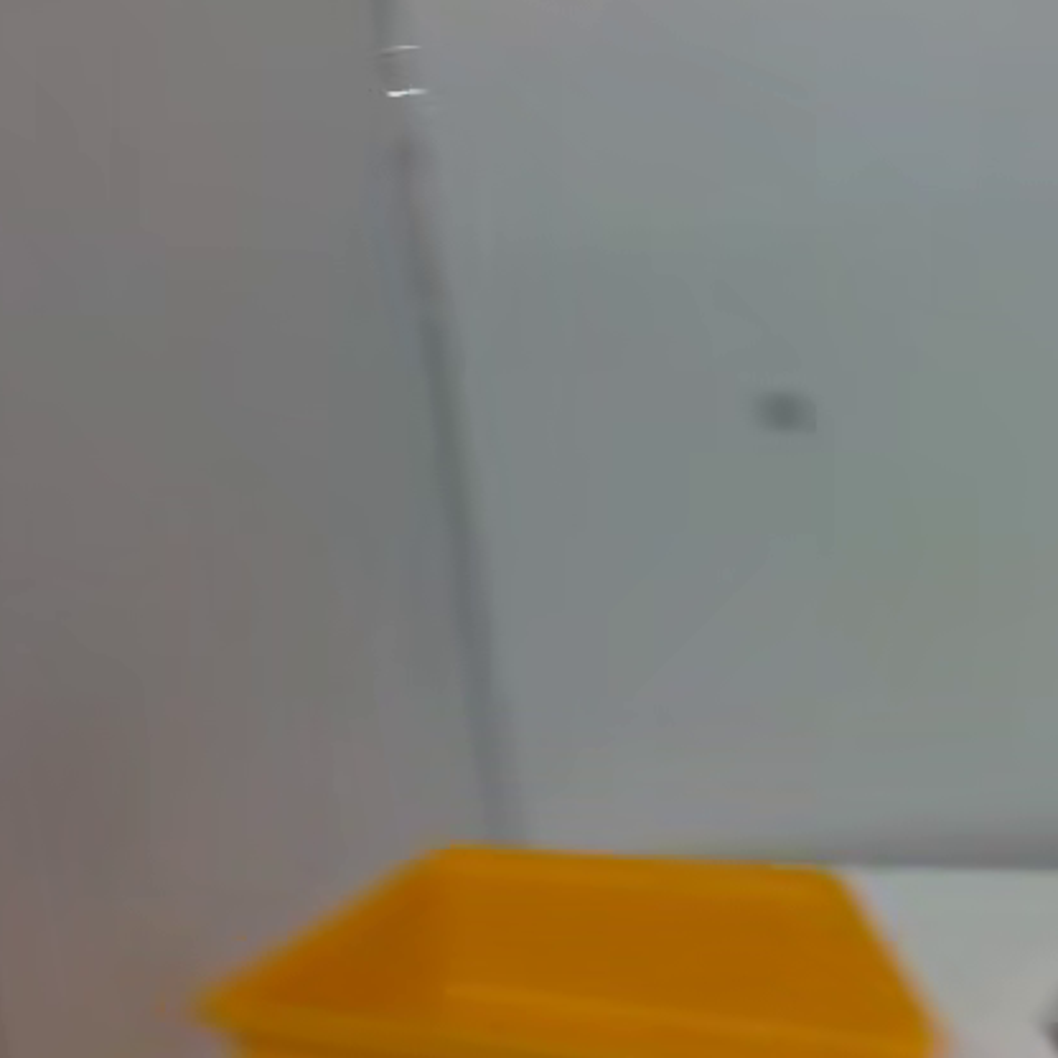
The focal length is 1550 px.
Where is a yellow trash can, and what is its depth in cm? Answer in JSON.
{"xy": [497, 975], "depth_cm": 64.3}
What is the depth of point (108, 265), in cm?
63.7
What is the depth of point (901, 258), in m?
0.82
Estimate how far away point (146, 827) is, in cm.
63.6
